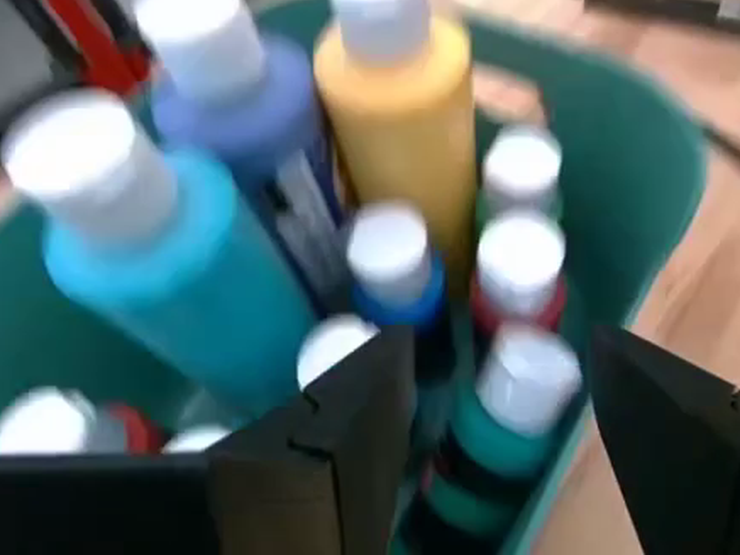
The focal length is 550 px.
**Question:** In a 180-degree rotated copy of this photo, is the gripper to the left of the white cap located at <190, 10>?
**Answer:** Yes.

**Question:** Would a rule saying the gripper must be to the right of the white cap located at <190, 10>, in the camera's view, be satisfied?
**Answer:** Yes.

